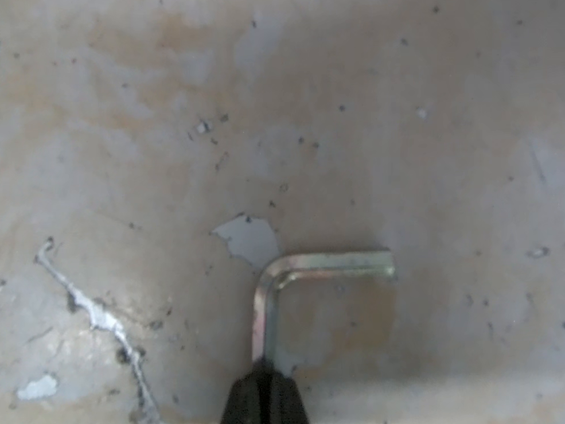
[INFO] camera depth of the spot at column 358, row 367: 10 centimetres
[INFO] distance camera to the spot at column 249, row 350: 10 centimetres
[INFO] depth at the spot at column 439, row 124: 9 centimetres
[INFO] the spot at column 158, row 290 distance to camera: 9 centimetres
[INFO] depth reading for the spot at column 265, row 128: 8 centimetres
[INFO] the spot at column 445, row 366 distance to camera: 10 centimetres
